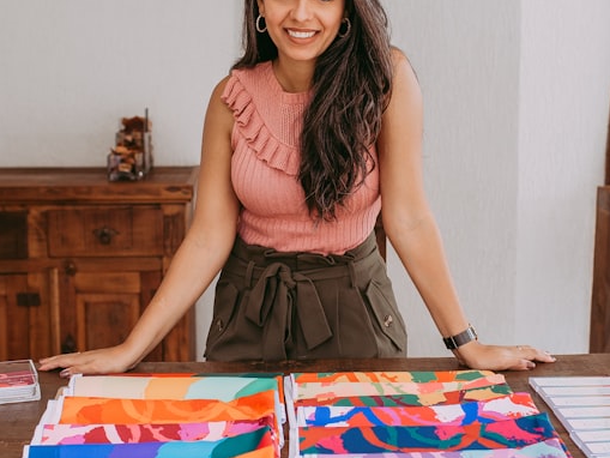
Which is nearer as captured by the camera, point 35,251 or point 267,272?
point 267,272

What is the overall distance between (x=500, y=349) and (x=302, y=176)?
54cm

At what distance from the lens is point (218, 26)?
358 centimetres

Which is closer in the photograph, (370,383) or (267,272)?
(370,383)

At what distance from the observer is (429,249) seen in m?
2.05

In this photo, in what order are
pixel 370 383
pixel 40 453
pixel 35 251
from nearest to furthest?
pixel 40 453, pixel 370 383, pixel 35 251

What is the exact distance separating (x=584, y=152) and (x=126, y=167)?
1.48 meters

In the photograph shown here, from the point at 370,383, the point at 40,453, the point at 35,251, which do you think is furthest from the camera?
the point at 35,251

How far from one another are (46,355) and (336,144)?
158 cm

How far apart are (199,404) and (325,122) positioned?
694mm

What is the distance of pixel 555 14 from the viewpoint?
3150mm

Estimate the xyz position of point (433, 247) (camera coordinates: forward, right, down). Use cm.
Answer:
(205, 26, 4)

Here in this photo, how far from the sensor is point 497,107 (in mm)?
3233

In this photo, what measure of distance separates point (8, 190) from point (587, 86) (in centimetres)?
185

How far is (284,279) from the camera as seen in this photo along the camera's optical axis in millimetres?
2079

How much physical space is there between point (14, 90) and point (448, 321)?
7.36ft

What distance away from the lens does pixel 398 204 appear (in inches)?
81.4

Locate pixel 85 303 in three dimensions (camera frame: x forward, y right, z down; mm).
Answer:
(3219, -697, 237)

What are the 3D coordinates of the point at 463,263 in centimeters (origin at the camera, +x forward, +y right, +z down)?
(335, 53, 11)

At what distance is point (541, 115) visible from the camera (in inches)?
126

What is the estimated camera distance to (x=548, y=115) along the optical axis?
126 inches

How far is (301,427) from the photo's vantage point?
147 centimetres

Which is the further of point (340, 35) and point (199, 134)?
point (199, 134)
